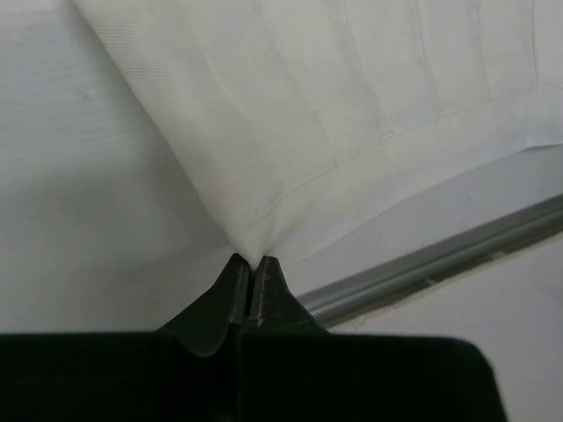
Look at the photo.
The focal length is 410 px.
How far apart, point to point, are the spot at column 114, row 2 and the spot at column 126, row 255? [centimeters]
10.5 cm.
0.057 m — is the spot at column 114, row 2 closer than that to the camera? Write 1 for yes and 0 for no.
0
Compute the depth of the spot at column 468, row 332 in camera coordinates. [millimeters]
312 mm.
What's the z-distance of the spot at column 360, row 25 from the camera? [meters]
0.183 m.
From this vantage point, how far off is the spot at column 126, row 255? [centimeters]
18.4 cm.
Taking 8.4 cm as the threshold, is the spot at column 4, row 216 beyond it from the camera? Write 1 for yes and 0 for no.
1
